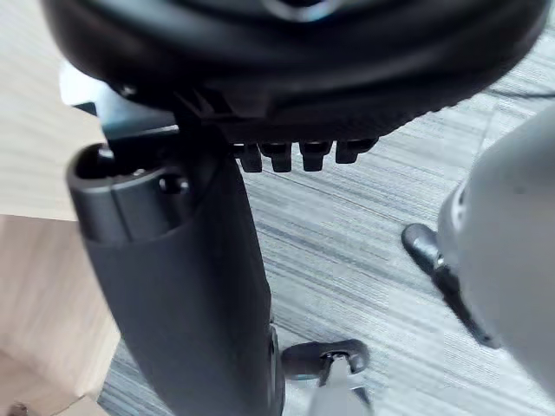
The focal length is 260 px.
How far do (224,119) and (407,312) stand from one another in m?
0.615

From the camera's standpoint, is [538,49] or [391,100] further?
[538,49]

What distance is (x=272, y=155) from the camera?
0.109 m

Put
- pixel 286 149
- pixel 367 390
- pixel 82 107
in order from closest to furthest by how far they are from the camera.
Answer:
pixel 82 107 → pixel 286 149 → pixel 367 390

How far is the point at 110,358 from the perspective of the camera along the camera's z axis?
0.626m

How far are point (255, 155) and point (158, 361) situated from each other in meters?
0.074

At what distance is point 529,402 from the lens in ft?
1.641

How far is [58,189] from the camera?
13.54 inches

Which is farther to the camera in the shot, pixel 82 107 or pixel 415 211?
pixel 415 211

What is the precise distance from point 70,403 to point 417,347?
74.5 centimetres

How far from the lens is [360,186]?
0.591 m

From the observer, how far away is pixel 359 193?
59.0 cm

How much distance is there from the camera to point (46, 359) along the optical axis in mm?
592

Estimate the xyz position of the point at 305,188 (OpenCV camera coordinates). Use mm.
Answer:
(53, -52, 609)

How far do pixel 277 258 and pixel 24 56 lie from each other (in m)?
0.505

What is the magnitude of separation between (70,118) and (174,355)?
0.387 meters

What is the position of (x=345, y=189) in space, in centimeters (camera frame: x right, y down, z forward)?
(14.3, -4.9, 59.6)

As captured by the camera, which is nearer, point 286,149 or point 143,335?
point 143,335

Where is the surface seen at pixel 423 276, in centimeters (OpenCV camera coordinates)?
(29.9, 13.9, 55.6)

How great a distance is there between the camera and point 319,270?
0.588 meters

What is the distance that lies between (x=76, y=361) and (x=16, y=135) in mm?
552

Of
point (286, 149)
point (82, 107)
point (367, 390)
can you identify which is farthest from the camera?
point (367, 390)

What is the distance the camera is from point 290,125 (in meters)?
0.061
